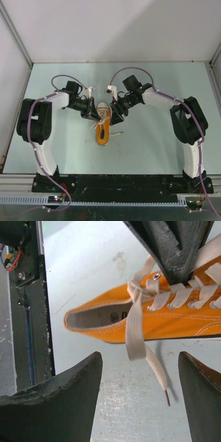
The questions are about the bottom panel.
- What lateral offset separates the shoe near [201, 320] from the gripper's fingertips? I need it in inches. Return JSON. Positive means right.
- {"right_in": 1.8}
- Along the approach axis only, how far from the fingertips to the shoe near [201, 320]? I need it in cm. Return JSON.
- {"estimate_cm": 1.8}
